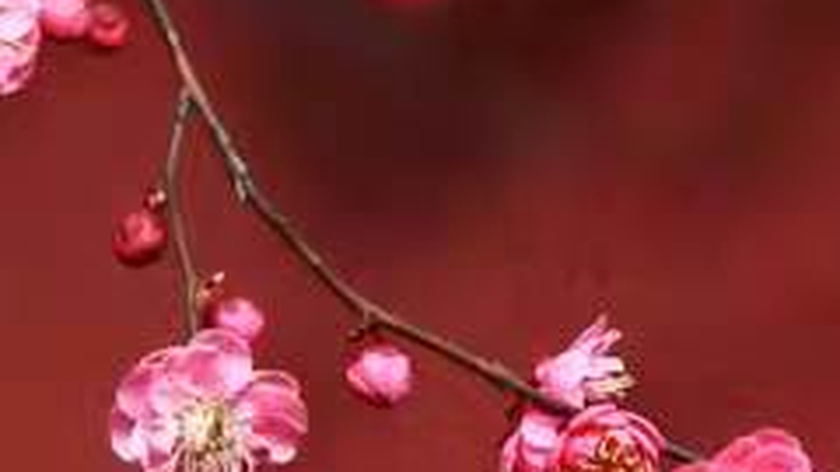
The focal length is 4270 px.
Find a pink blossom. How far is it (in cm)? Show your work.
Location: (208, 424)
Opposite edges: (110, 414), (302, 435)
Apparent span = √((302 - 110)² + (435 - 414)²) = 193 px
Real span ≈ 2.5 cm
Depth = focal length · real span / apparent span = 4270 · 2.5 / 193 = 55.3 cm
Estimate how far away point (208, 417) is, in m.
0.55
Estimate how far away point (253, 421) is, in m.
0.55
